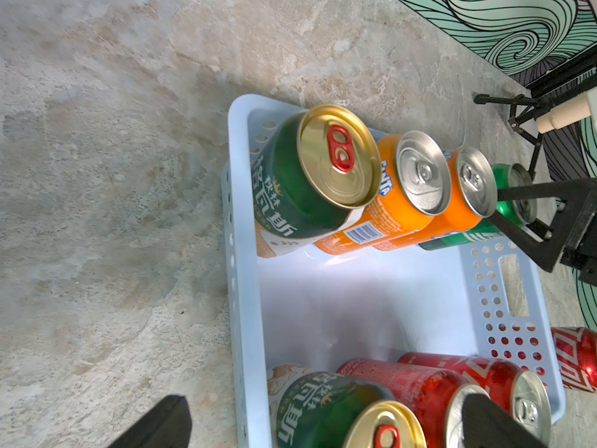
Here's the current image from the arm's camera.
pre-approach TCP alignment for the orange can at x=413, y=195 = Right 0.056 metres, up 0.033 metres
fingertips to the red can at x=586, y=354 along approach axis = 0.161 metres
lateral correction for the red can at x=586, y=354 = Right
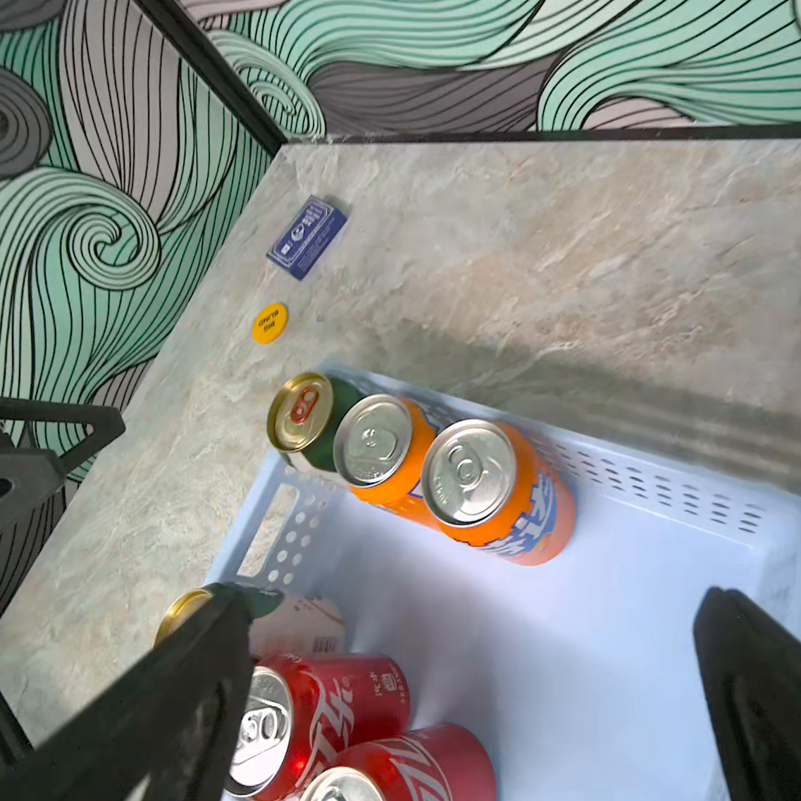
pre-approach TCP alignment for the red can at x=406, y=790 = Left 0.028 metres, down 0.160 metres
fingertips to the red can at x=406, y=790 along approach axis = 0.065 metres
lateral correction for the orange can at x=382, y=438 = Left
